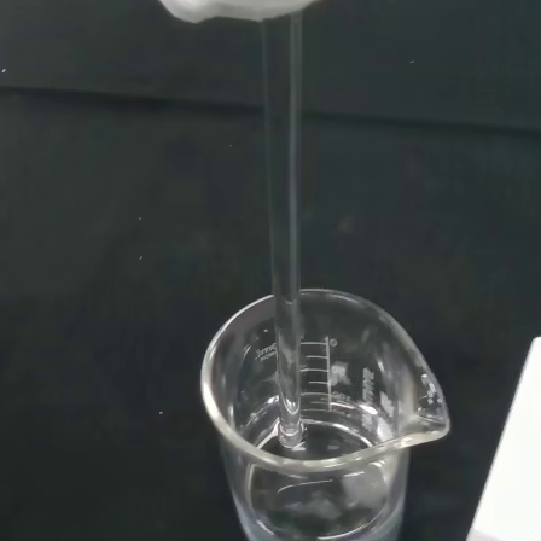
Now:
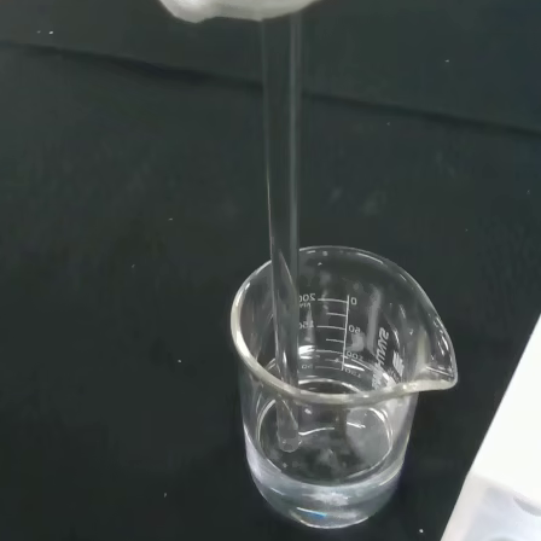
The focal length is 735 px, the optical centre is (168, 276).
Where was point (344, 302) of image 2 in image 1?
[324, 344]
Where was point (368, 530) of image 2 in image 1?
out of view
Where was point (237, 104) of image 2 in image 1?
[199, 129]
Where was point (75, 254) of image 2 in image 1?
[44, 304]
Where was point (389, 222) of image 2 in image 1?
[366, 241]
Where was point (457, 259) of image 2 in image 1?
[439, 274]
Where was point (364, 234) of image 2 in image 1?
[341, 256]
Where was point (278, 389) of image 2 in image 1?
[260, 460]
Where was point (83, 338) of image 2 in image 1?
[59, 396]
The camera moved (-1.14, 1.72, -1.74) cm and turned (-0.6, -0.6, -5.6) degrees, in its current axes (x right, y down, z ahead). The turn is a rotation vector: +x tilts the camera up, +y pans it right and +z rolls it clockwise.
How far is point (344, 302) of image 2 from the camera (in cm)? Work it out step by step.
In image 1: (324, 344)
Lens distortion: small
With the camera's turn undone = (324, 344) rotated by (0.6, 0.6, 5.6) degrees = (325, 352)
Parallax in y = 352 - 302 = 50 px
Pixels from centre = 352 - 276 = 76 px
Depth = (focal length * move down - pixels from centre * move ahead) / parallax = (735 * 1.72 - 76 * (-1.74)) / 50 = (1264.2 - (-132.24)) / 50 = 1396.44 / 50 = 27.9 cm
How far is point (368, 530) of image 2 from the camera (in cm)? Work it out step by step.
In image 1: out of view, so can't triangulate
Depth by eye ≈ 29.5 cm
